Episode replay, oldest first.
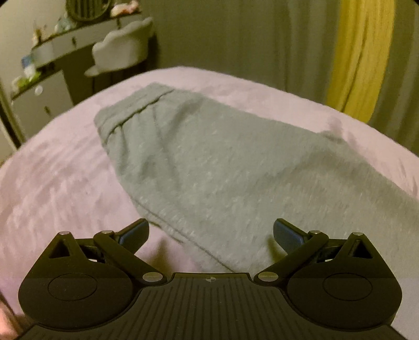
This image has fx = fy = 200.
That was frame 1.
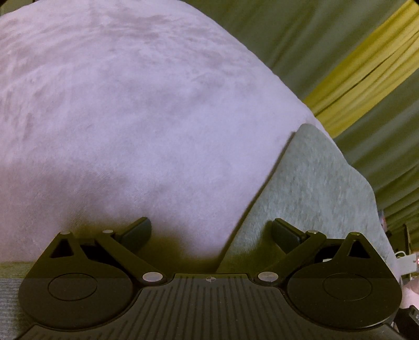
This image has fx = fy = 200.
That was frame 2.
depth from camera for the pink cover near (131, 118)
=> 17.2cm
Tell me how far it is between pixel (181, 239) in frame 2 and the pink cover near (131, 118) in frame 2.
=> 12.0cm
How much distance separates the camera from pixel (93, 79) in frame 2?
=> 16.6cm
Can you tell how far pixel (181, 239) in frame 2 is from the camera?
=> 14.7cm
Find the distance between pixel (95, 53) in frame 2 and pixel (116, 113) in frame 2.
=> 10.6cm
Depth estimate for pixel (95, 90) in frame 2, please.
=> 16.3cm
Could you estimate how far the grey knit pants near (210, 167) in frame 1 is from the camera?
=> 25.9cm
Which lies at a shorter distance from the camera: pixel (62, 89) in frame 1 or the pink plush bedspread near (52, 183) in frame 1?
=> the pink plush bedspread near (52, 183) in frame 1
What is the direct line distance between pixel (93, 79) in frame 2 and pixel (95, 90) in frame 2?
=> 1.9cm
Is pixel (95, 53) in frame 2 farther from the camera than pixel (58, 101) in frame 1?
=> no
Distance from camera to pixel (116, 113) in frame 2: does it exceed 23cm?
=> no
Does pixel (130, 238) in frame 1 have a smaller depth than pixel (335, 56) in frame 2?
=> yes
